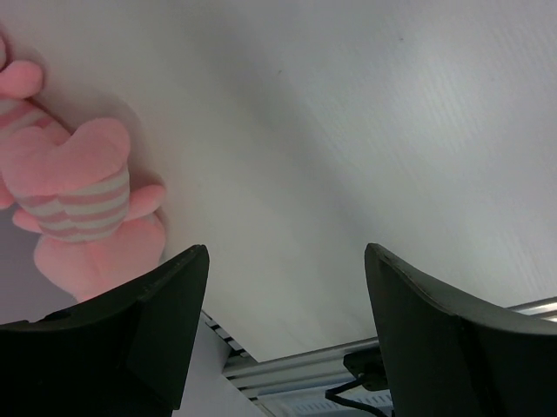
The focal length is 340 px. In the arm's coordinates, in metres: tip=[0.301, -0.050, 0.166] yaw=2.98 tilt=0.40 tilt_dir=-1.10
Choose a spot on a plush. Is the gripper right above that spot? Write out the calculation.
Plush: pixel (103, 238)
Where the gripper would land: (332, 137)
Offset right in the picture ≈ -0.187 m
Offset up in the picture ≈ -0.081 m
Picture right, in the arm's axes = (cos(yaw), sin(yaw)) = (cos(2.98), sin(2.98)) = (-0.987, 0.161)
Picture up, in the arm's axes = (-sin(yaw), cos(yaw)) = (-0.161, -0.987)
Move = offset right × picture right + offset up × picture up = -0.187 × (-0.987, 0.161) + (-0.081) × (-0.161, -0.987) = (0.198, 0.050) m
Target = tip + move = (0.301, -0.050) + (0.198, 0.050) = (0.499, 0.000) m
Length of the move = √(0.198² + 0.050²) = 0.204 m
Lined up (within 0.02 m)? 0.204 ≥ 0.02, so no
